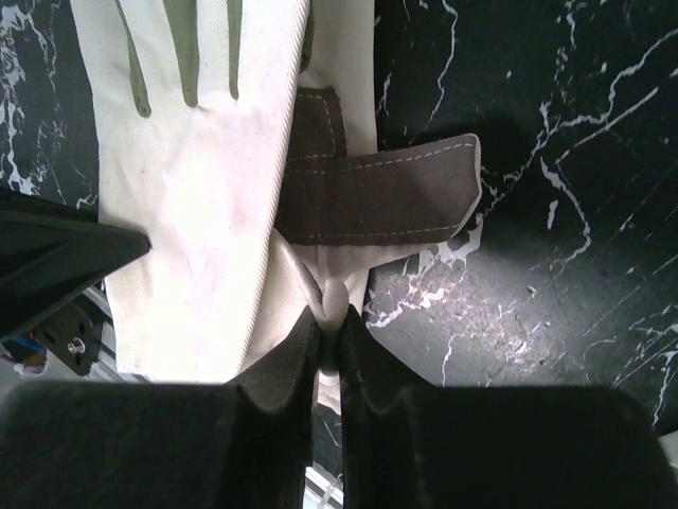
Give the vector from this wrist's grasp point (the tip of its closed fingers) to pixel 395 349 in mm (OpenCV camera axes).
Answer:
(30, 26, 59)

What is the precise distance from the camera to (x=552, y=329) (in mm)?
172

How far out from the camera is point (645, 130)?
0.139m

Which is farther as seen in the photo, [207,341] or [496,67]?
[207,341]

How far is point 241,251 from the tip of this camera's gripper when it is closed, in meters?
0.052

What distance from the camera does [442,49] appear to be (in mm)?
159

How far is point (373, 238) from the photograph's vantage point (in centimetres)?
17.8

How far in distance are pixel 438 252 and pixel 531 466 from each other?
0.159 metres

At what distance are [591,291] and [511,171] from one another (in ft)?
0.186

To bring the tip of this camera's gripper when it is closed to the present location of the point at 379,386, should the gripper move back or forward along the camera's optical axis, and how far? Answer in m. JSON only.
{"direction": "back", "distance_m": 0.072}

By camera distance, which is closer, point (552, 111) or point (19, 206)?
point (552, 111)

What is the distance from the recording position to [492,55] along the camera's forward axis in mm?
152

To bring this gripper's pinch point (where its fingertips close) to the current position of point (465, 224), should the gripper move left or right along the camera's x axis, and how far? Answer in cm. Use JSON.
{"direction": "right", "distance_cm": 5.6}

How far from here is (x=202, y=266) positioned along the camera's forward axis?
0.201 m

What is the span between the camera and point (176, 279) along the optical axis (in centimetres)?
21.5

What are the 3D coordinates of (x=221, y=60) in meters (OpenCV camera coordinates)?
(-0.045, -0.076, 0.158)

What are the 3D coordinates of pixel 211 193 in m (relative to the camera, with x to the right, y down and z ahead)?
(-0.058, -0.029, 0.186)

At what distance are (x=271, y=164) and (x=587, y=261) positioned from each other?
126mm

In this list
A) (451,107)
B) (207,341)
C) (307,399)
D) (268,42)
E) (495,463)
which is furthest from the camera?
(207,341)

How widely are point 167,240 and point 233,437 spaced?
0.650ft

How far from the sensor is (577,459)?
0.097ft

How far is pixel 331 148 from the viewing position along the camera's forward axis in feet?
0.577

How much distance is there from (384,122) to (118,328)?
0.604 ft

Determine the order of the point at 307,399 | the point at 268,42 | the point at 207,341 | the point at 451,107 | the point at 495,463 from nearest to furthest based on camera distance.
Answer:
the point at 495,463 < the point at 307,399 < the point at 268,42 < the point at 451,107 < the point at 207,341

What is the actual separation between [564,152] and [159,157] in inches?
6.87

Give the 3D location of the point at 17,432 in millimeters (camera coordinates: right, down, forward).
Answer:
(-24, 13, 31)

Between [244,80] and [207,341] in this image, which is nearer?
[244,80]
